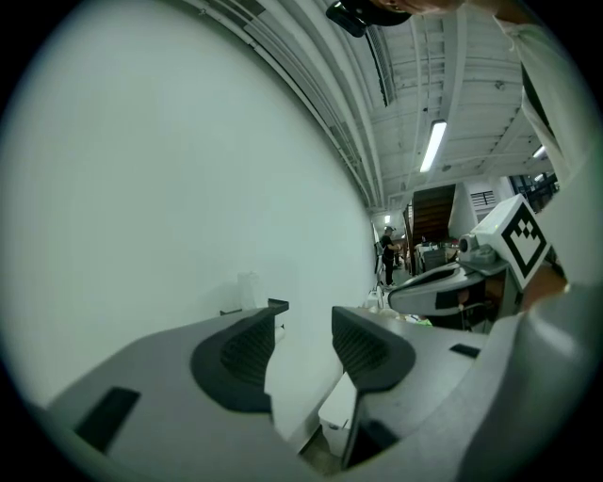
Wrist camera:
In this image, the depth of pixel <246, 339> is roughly 7.8 centimeters.
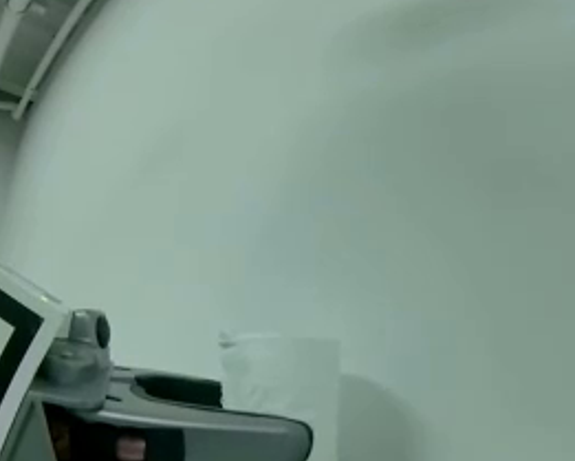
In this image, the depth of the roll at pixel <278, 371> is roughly 15.9 centimeters.
